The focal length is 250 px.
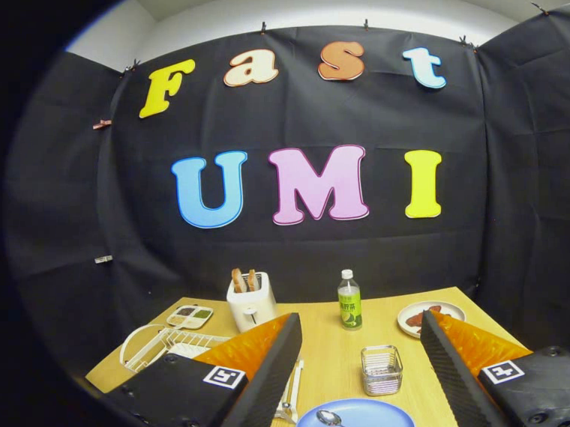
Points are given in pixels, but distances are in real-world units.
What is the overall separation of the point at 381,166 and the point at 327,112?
1.030 feet

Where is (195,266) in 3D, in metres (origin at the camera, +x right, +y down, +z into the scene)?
(-0.393, 0.243, 0.972)

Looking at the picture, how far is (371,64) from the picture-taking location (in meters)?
0.803

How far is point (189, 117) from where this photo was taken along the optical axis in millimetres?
910

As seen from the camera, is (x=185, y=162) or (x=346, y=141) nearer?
(x=346, y=141)

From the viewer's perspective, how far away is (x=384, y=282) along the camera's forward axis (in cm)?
87.8

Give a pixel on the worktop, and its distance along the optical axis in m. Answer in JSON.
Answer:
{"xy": [334, 360], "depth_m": 0.502}

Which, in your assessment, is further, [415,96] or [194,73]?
[194,73]

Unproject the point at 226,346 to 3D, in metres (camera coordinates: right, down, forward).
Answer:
(-0.035, 0.073, 0.103)

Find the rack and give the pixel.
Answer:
(164, 344)

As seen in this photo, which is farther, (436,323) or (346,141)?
(346,141)

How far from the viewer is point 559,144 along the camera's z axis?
1.319 feet

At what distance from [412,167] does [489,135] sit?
0.468m

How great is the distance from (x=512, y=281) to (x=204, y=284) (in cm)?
130.8

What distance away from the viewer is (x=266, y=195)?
2.928ft

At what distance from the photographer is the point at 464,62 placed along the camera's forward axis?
29.02 inches

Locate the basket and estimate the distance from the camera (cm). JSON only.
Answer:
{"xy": [381, 370], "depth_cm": 40.7}

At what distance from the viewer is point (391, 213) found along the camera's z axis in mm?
851

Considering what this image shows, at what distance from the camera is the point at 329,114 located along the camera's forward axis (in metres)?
0.843

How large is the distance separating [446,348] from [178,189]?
40.11 inches
